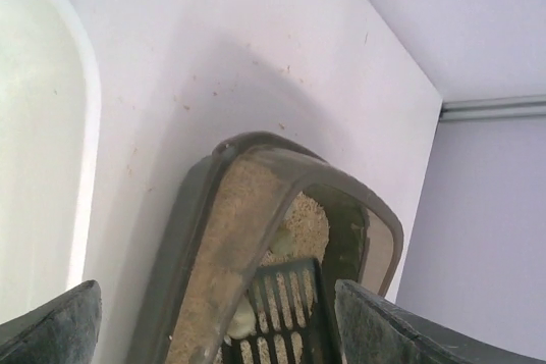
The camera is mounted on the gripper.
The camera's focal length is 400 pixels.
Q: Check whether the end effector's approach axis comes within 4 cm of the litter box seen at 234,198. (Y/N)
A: N
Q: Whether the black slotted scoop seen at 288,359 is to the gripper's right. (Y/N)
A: Y
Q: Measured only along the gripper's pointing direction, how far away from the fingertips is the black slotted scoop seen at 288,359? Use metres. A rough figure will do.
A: Around 0.06 m to go.
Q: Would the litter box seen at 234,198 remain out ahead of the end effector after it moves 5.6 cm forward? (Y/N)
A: Y
